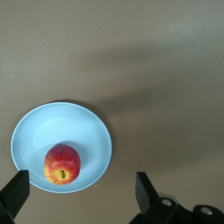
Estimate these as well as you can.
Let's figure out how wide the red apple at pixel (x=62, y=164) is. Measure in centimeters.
7 cm.

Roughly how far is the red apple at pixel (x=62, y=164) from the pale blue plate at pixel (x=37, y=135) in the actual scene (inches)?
3 in.

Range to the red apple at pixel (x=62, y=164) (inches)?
13 in.

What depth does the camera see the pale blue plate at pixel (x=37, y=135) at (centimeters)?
37 cm.

